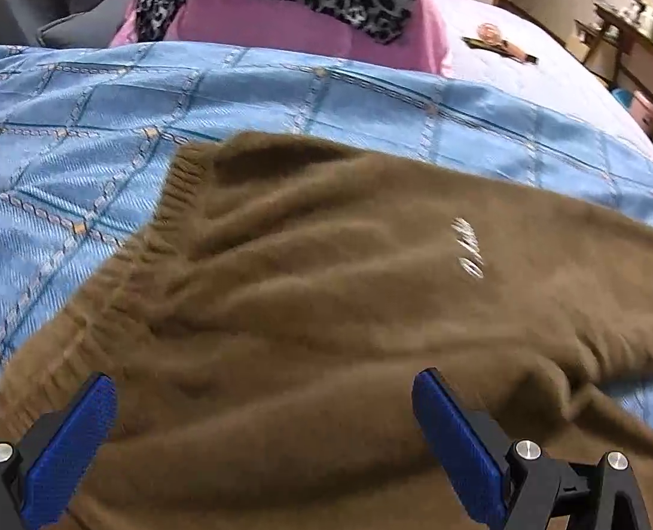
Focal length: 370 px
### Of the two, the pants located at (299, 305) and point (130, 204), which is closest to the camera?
the pants located at (299, 305)

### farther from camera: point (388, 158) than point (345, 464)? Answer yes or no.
yes

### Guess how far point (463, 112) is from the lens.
38.4 centimeters

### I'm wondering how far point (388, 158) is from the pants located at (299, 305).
17.6 centimeters

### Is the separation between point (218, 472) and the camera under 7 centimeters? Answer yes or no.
no

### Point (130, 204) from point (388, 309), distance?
22.5 centimeters

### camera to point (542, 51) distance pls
130.9 centimeters

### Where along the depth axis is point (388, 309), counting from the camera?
22.9 centimeters

